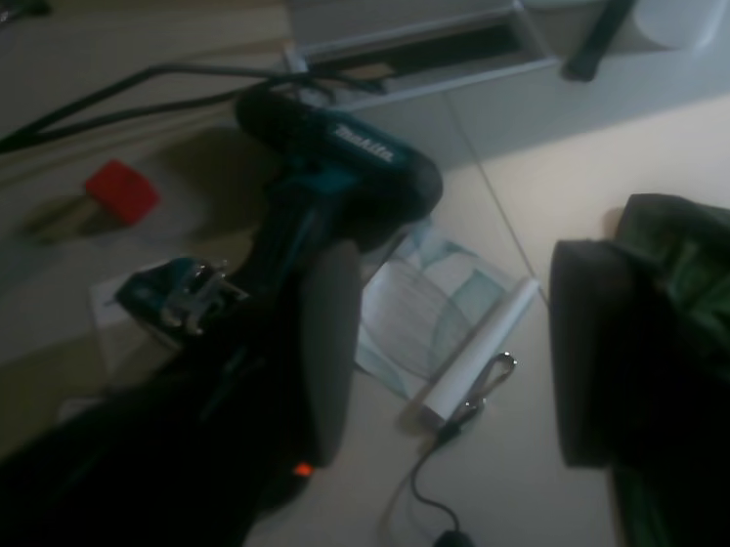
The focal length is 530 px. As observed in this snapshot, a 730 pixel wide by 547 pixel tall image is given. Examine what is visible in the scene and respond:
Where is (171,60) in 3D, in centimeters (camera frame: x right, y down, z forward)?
(-17.3, -19.7, 54.8)

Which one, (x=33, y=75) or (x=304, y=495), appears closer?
(x=304, y=495)

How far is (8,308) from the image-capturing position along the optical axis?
439mm

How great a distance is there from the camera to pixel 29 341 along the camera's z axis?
423 mm

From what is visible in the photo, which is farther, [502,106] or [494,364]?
[502,106]

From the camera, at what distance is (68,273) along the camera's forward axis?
0.446m

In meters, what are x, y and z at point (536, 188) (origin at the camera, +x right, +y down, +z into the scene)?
(0.141, -0.071, 0.424)

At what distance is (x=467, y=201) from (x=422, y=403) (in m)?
0.170

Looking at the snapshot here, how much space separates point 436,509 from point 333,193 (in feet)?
0.720

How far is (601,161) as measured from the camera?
0.429 m

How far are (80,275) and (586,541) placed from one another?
0.404 m

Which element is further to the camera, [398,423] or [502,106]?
[502,106]

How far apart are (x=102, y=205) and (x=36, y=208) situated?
0.221ft

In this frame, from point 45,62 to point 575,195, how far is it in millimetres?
499

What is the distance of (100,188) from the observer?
43.6 cm

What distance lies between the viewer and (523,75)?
0.485 m

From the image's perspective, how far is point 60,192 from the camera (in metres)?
0.486

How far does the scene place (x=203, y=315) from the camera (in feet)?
1.034

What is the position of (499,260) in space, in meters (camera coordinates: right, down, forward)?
(0.104, -0.010, 0.397)

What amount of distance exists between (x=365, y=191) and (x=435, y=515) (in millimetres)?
222

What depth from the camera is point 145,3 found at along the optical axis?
59.2cm
